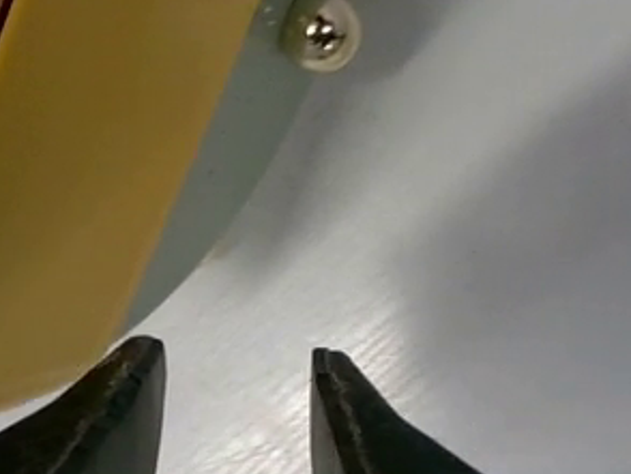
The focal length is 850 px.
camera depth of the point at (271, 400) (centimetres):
29.9
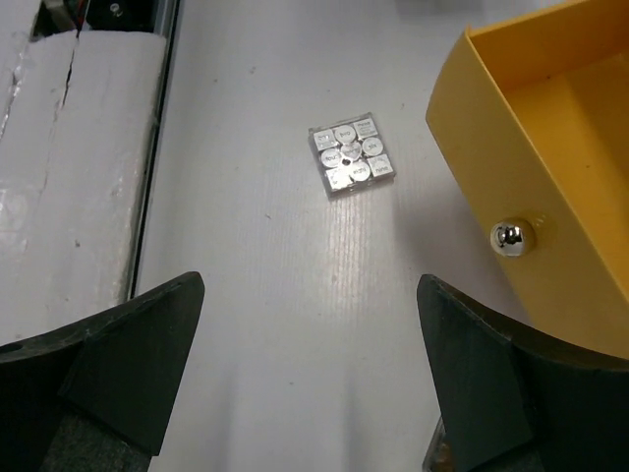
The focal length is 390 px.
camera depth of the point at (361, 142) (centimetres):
37.5
